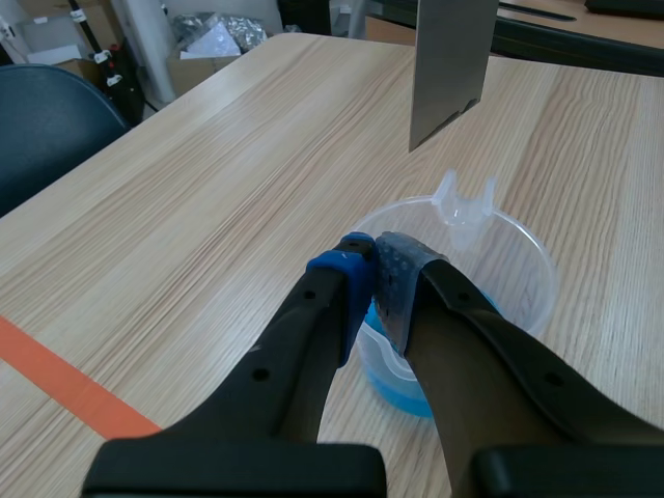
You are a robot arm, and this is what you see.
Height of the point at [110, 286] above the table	0.0 cm
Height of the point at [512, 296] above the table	6.4 cm
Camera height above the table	22.3 cm
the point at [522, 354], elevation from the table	15.5 cm
